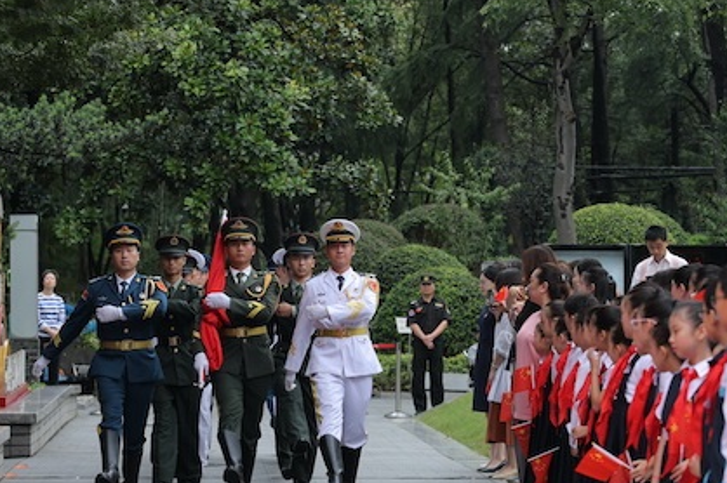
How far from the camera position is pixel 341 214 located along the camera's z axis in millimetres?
47761

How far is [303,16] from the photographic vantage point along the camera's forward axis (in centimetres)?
3417

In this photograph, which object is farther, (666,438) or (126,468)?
(126,468)

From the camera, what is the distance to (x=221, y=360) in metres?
14.9

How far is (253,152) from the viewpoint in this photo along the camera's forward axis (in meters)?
32.6

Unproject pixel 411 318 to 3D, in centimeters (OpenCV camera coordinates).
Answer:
(65, 105, 2600)

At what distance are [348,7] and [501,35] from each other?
14.7m

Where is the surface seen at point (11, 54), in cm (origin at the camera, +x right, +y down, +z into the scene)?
(-299, -159, 1624)

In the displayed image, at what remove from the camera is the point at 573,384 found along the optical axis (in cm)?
1115

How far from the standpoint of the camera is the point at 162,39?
31154mm

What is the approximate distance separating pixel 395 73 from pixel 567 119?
1883 centimetres

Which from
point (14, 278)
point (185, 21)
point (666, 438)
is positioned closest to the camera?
point (666, 438)

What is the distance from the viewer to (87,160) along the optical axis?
35.3 meters

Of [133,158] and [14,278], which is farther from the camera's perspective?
[133,158]

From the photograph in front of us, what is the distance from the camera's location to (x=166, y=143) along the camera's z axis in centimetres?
3355

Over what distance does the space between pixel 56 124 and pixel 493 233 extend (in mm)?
12718

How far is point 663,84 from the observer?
5035 centimetres

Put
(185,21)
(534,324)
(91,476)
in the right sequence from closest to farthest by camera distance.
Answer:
(534,324)
(91,476)
(185,21)

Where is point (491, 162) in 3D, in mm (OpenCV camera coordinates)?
(3083, -1908, 46196)

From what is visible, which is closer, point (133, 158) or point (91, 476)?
point (91, 476)

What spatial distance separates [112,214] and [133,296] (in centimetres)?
2679

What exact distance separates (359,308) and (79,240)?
2257cm

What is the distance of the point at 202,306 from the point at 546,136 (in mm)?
38984
